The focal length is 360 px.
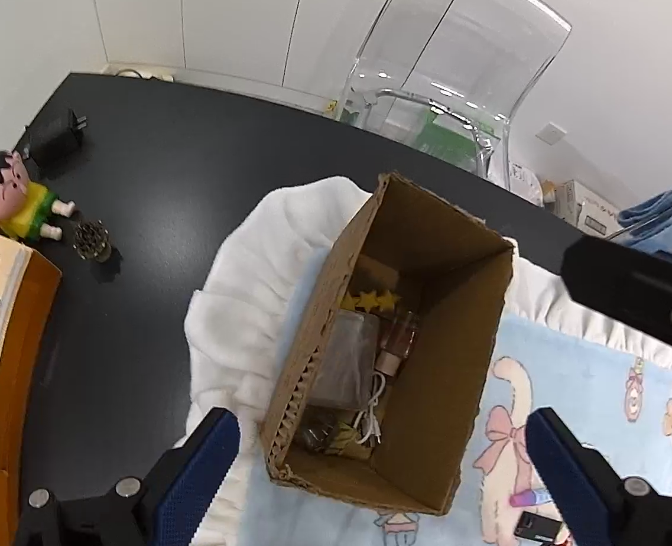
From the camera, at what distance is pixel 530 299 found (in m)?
0.390

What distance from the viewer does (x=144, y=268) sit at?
0.324m

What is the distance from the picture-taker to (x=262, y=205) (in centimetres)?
35.9

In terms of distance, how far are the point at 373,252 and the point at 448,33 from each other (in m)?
0.951

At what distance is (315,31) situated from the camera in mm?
1007

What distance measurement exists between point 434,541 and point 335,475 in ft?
0.573

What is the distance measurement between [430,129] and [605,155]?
28.18 inches

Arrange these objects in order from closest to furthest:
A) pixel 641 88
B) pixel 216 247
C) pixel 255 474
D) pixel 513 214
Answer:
pixel 255 474 → pixel 216 247 → pixel 513 214 → pixel 641 88

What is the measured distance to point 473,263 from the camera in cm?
27.9

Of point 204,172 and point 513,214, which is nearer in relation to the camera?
point 204,172

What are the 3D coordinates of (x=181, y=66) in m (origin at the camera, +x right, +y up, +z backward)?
(-0.658, 0.854, -1.224)

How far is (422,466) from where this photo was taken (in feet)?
0.705

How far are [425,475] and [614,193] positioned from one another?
1.623 meters

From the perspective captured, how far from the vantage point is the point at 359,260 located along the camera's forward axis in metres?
0.345

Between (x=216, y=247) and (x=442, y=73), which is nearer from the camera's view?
(x=216, y=247)

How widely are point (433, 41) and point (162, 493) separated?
1.209m

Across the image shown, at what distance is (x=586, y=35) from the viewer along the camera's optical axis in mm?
699

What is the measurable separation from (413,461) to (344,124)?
0.378 metres

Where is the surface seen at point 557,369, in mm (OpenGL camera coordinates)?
(267, -113, -370)

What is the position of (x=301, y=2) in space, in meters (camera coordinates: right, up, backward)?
(-0.137, 0.848, -0.903)

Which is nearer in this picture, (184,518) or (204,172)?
(184,518)

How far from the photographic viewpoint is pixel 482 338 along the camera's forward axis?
224 mm

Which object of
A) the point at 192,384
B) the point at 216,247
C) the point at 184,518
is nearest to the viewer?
the point at 184,518
